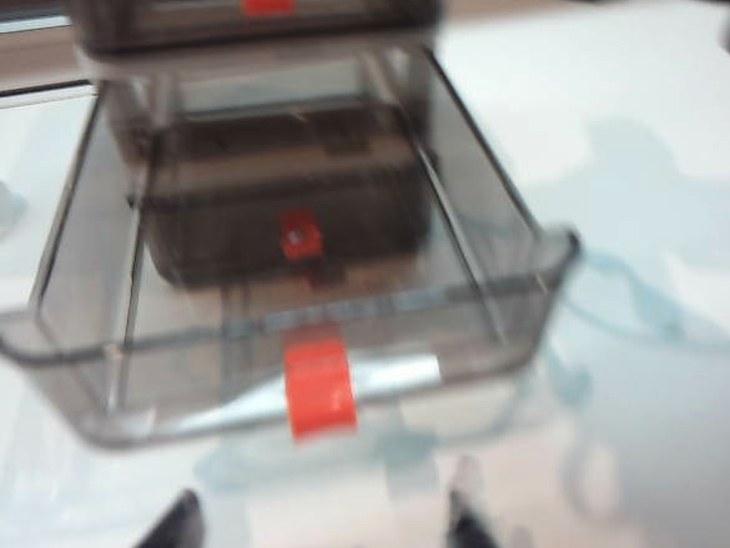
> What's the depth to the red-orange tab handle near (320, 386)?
Around 127 mm.
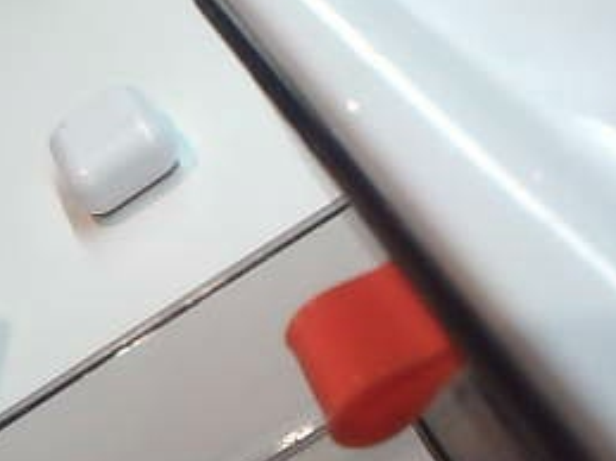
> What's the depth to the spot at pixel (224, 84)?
Around 415 mm.
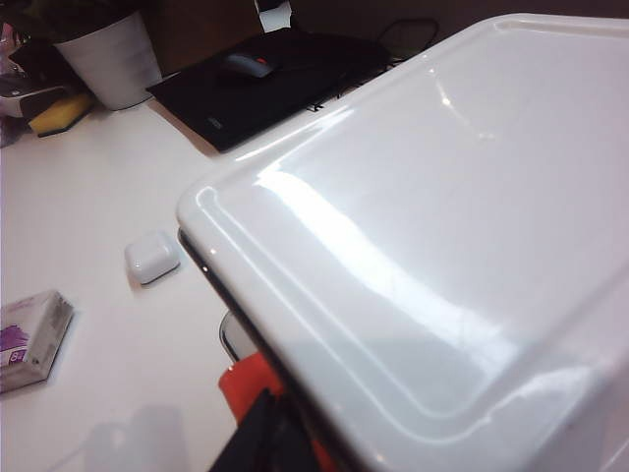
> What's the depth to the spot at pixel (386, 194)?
Around 137 mm.
